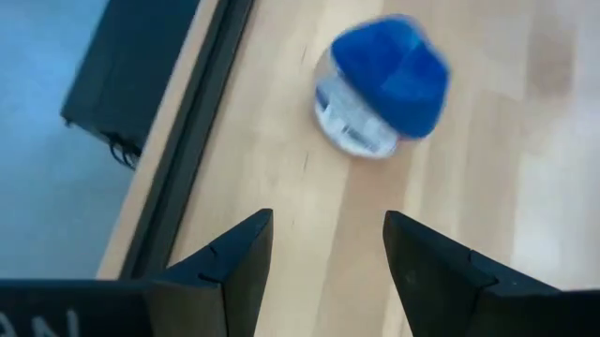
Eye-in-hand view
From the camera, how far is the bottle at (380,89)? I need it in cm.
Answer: 15.2cm.
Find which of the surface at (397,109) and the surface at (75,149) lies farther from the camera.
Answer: The surface at (75,149).
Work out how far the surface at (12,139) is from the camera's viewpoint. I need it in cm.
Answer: 94.3cm.
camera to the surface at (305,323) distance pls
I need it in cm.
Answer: 20.6cm.
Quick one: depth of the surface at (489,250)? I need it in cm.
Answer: 23.6cm.
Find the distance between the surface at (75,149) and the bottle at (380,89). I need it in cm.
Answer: 112.0cm.
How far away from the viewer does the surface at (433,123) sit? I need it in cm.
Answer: 16.4cm.
